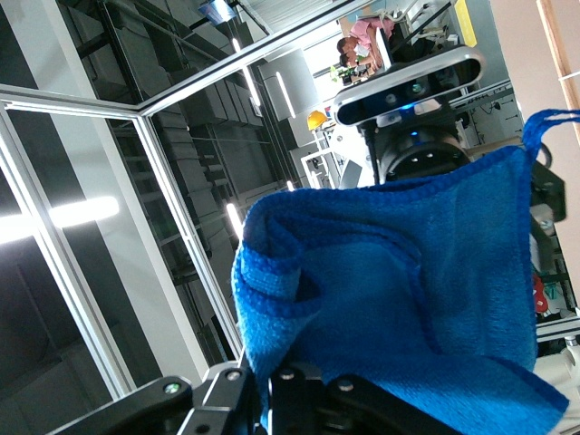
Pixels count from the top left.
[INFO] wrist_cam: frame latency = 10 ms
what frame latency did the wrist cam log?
The wrist cam logged a frame latency of 10 ms.
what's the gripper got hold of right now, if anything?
It's holding a blue cloth.
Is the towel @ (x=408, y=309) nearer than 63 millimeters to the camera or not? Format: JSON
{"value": false}
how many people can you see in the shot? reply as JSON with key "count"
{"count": 1}
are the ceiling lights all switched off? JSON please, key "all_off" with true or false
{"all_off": false}
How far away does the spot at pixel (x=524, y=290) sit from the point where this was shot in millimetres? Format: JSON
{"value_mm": 145}
